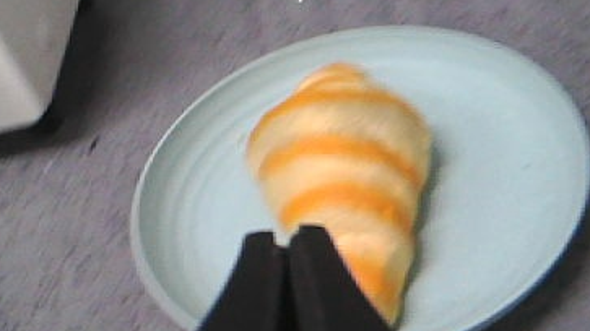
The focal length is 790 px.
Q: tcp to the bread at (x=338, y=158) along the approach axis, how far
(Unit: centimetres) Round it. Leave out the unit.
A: 20
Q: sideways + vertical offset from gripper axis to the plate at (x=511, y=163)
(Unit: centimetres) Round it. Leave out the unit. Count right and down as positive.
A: (10, 9)
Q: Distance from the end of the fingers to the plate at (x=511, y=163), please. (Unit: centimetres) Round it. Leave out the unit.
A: 26
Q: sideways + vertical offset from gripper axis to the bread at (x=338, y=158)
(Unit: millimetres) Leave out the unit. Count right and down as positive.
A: (21, 78)
